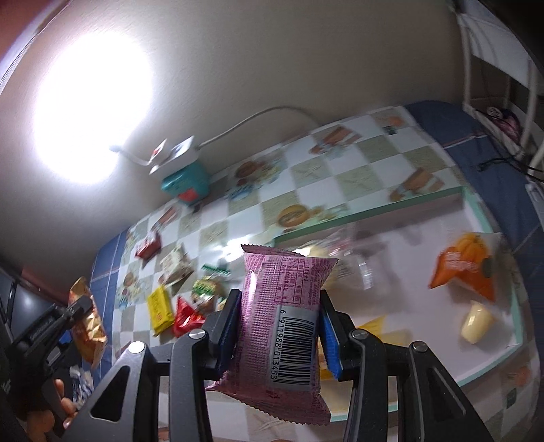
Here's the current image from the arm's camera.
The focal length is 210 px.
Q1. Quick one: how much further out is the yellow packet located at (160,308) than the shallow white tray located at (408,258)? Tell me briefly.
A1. About 9.4 cm.

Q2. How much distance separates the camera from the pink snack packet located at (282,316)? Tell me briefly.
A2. Roughly 9.2 cm from the viewpoint.

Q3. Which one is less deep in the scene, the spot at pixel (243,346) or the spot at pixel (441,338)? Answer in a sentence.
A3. Pretty sure it's the spot at pixel (243,346).

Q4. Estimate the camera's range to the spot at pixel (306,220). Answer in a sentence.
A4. Its depth is about 30.2 cm.

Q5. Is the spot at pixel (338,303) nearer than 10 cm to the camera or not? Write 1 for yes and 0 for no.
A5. 0

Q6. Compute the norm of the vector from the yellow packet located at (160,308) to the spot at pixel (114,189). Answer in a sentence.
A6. My estimate is 35.9 cm.

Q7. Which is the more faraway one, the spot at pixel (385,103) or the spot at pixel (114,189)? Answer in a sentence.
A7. It would be the spot at pixel (114,189).

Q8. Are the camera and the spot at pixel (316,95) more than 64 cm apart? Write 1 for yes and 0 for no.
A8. 0

